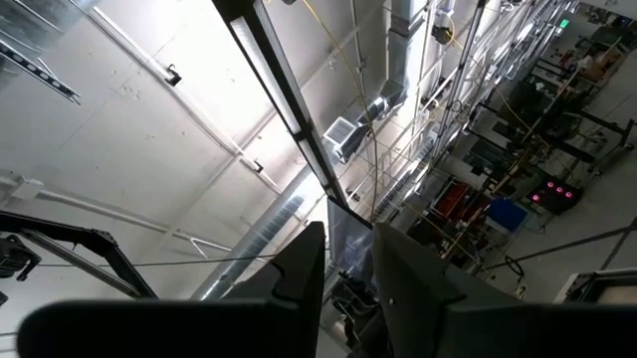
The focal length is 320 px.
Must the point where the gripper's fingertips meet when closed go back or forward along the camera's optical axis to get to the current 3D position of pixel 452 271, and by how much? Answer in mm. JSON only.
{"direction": "back", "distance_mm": 39}

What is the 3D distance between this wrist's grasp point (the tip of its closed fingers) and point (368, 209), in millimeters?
5459

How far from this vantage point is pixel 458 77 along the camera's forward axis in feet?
16.436

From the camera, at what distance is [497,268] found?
189.52 inches

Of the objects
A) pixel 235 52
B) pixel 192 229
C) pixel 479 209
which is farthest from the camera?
pixel 479 209

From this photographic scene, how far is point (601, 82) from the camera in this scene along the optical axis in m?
4.795

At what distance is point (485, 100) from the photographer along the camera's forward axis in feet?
17.419

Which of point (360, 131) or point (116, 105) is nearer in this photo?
point (116, 105)

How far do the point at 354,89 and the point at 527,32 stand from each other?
3283mm

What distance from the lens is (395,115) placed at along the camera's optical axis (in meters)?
4.964

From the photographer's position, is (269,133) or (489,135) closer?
(269,133)

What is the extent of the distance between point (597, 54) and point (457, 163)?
8.096ft

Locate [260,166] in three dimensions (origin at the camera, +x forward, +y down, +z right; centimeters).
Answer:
(355.6, -14.9, -65.1)

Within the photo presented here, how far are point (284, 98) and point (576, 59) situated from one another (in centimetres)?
515.5

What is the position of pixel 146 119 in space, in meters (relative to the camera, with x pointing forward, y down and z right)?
(2.318, -0.436, -1.248)

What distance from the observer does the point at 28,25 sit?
1.398 m

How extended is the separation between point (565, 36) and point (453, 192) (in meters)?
3.007

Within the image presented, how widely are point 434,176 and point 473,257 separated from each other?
4.678ft

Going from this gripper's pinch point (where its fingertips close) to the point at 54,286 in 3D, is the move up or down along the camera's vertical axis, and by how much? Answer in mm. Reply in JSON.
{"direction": "down", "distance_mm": 807}

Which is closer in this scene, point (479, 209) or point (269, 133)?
point (269, 133)

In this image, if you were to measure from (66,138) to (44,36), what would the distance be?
2.413ft

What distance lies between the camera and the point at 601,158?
4131 millimetres

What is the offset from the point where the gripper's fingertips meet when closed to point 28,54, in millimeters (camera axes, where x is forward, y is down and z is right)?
(1349, -593, -1337)

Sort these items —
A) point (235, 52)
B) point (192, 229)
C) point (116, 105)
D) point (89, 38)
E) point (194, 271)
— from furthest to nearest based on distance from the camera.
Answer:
point (194, 271)
point (192, 229)
point (235, 52)
point (116, 105)
point (89, 38)

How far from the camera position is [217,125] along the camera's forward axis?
9.278ft

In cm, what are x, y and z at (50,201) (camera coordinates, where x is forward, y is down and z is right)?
(210.7, 14.1, -177.7)

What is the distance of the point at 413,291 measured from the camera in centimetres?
7.1
